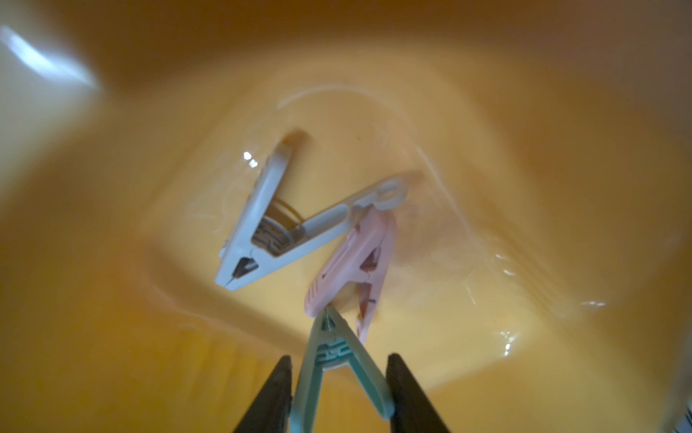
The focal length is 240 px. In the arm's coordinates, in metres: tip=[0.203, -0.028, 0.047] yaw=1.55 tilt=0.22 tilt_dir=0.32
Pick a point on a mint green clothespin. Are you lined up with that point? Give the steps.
Mint green clothespin: at (335, 349)
Where the gripper would land: (340, 354)
Gap right in the picture ≈ -0.002 m
Gap up in the picture ≈ 0.003 m
Picture right, in the arm's axes = (cos(yaw), sin(yaw)) = (cos(1.55), sin(1.55)) = (0.021, 1.000)
Picture up, in the arm's axes = (-sin(yaw), cos(yaw)) = (-1.000, 0.021)
Move = gap right × picture right + gap up × picture up = -0.002 × (0.021, 1.000) + 0.003 × (-1.000, 0.021) = (-0.003, -0.002) m
Target = tip + move = (0.203, -0.028) + (-0.003, -0.002) = (0.200, -0.030) m
Length of the move = √((-0.003)² + (-0.002)²) = 0.004 m
Lined up (within 0.02 m)? 0.004 < 0.02, so yes
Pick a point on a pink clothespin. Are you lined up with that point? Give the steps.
Pink clothespin: at (359, 262)
Where the gripper would land: (340, 354)
Gap right in the picture ≈ 0.008 m
Gap up in the picture ≈ 0.027 m
Picture right, in the arm's axes = (cos(yaw), sin(yaw)) = (cos(1.55), sin(1.55)) = (0.021, 1.000)
Picture up, in the arm's axes = (-sin(yaw), cos(yaw)) = (-1.000, 0.021)
Move = gap right × picture right + gap up × picture up = 0.008 × (0.021, 1.000) + 0.027 × (-1.000, 0.021) = (-0.027, 0.009) m
Target = tip + move = (0.203, -0.028) + (-0.027, 0.009) = (0.176, -0.019) m
Length of the move = √((-0.027)² + 0.009²) = 0.028 m
Lined up (within 0.02 m)? 0.028 ≥ 0.02, so no
